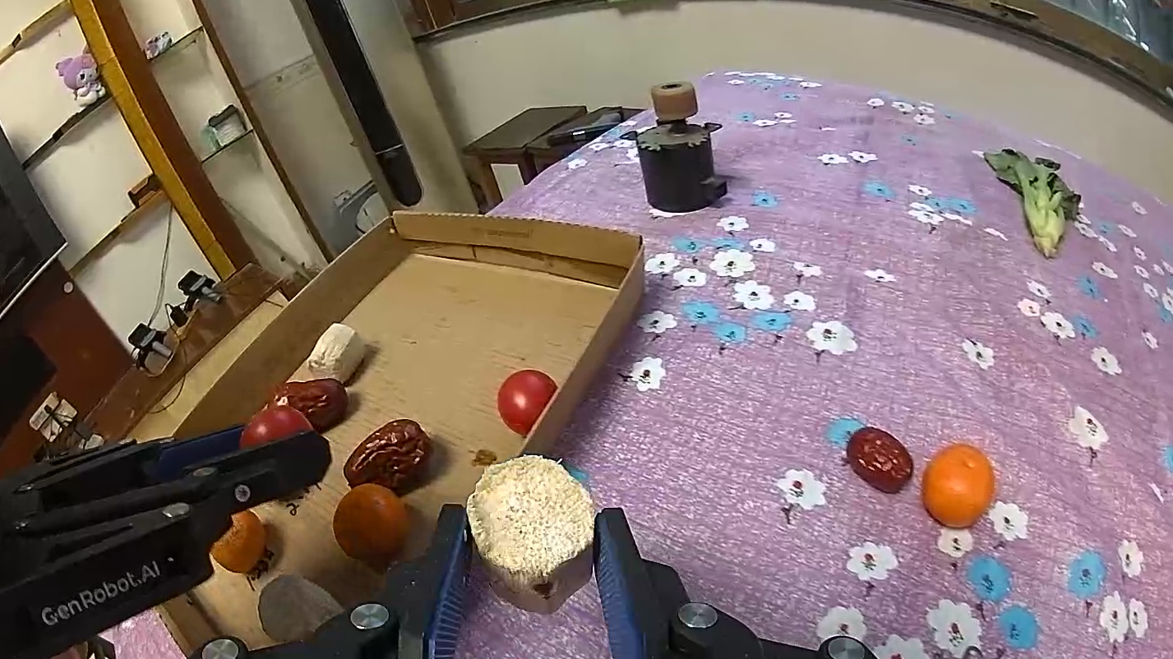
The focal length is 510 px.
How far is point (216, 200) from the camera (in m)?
1.535
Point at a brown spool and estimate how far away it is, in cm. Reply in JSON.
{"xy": [673, 103], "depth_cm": 30.7}
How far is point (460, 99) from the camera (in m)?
1.804
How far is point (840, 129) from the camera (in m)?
0.389
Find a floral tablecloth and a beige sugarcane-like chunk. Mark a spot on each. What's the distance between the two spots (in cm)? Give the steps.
Floral tablecloth: at (804, 359), depth ≈ 22.6 cm
Beige sugarcane-like chunk: at (533, 523), depth ≈ 11.2 cm
Gap across the image ≈ 14.4 cm
Depth gap = 22.6 - 11.2 = 11.4 cm
Straight-line distance = sqrt(gap across the image^2 + depth gap^2) = sqrt(14.4^2 + 11.4^2) = 18.4 cm
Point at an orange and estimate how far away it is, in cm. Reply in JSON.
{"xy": [958, 484], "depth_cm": 13.8}
